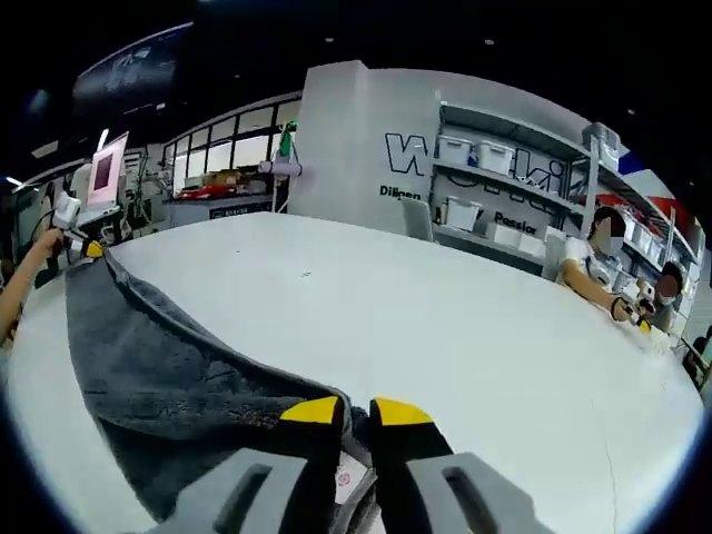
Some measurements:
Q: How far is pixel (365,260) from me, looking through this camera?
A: around 54 centimetres
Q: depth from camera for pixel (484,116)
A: around 138 centimetres
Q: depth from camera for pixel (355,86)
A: around 198 centimetres
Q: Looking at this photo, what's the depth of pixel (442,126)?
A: around 190 centimetres
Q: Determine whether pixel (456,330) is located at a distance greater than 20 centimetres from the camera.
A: yes
